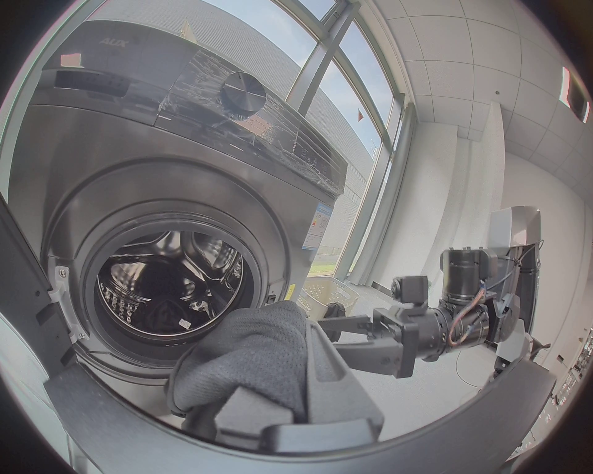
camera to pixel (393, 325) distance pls I'd say 119mm.
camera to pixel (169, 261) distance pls I'd say 421mm.
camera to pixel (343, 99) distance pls I'd say 1117mm.
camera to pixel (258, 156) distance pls I'd say 208mm.
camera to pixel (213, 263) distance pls I'd say 541mm.
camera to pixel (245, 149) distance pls I'd say 192mm.
